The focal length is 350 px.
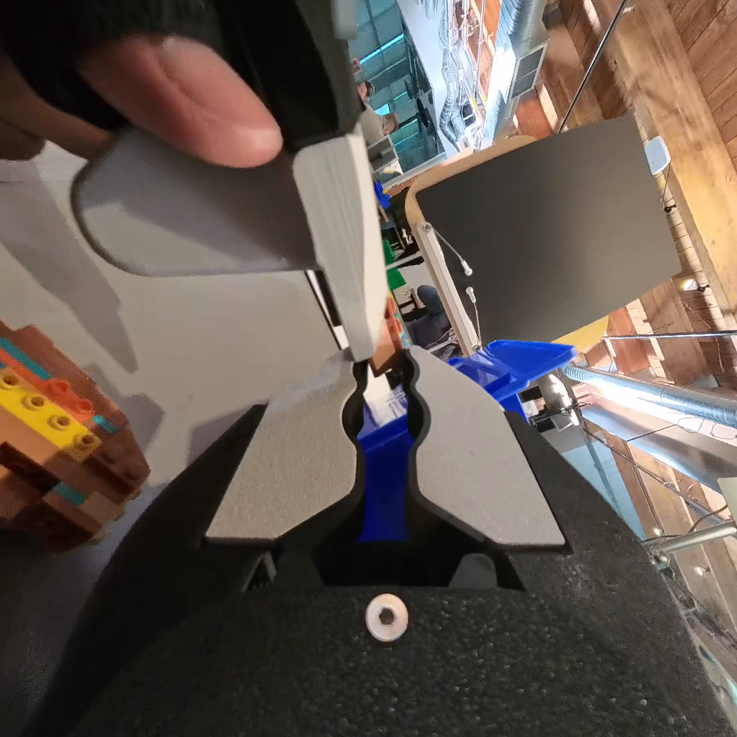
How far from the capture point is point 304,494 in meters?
0.072

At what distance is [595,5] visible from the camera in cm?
279.8

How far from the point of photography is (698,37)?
2483mm

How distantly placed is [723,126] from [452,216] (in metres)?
3.650

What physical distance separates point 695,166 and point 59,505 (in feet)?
13.210

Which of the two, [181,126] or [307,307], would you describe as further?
[307,307]

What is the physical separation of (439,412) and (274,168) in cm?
6.8

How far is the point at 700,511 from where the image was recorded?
13.485ft

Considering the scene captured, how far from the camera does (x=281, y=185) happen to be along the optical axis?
0.076 m

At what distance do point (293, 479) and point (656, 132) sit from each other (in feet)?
13.159

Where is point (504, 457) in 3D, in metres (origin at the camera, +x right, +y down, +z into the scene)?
(0.032, 0.021, 0.079)

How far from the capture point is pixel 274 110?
2.55 inches

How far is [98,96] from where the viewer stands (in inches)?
2.42

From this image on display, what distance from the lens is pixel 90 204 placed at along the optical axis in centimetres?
7.3

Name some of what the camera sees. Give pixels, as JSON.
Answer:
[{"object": "small orange-brown slope brick", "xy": [387, 343]}]

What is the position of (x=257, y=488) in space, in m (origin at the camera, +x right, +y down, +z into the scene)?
(-0.023, 0.025, 0.073)

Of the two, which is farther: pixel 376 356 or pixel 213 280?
pixel 213 280

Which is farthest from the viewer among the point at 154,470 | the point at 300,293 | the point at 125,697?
the point at 300,293
